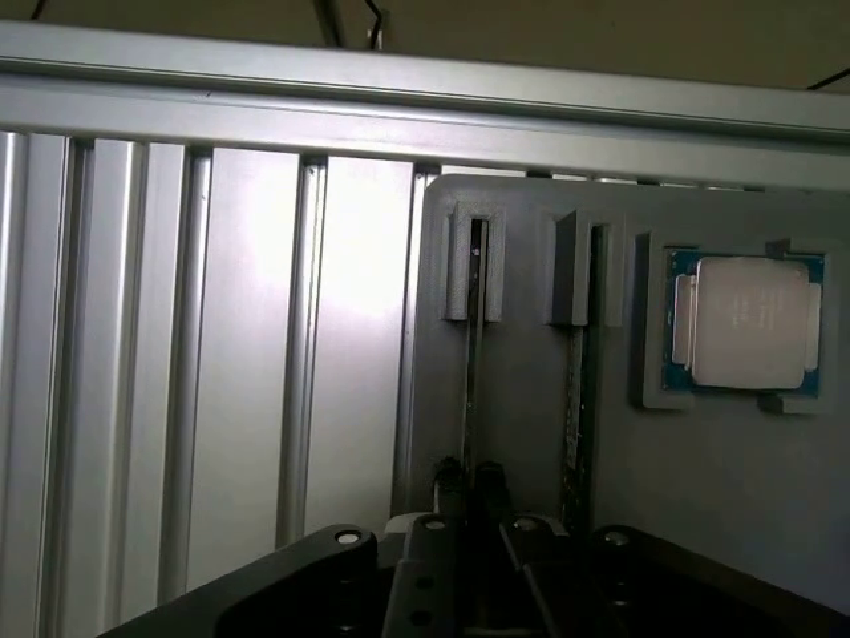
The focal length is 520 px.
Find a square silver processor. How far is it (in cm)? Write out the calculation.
Location: (748, 311)
Endpoints: (673, 320), (818, 325)
Apparent size = √((818 - 673)² + (325 - 320)²) = 145 px
True size ≈ 4.8 cm
Distance = focal length · true size / apparent size = 520 · 4.8 / 145 = 17.2 cm
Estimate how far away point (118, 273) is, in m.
0.178
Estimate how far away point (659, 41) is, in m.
1.051
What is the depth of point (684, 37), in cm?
105.3
